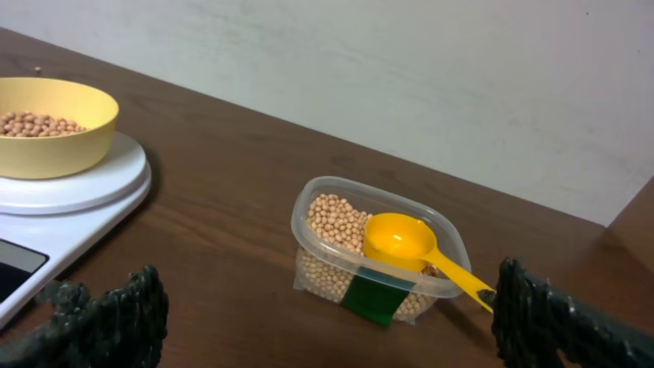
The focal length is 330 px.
Compared with the fingertips, the yellow scoop at (401,244) sits off to the side by 2.8 inches to the right.
The pale yellow bowl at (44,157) lies roughly 10.5 inches from the fingertips.
The left/right displacement of the white scale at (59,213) relative to the tool tip is 8.5 inches to the left.
In the gripper's forward direction, the gap from the tips to the white scale measures 6.2 inches.
The approach-axis offset between the TCP and the yellow scoop at (401,244) is 7.3 inches.
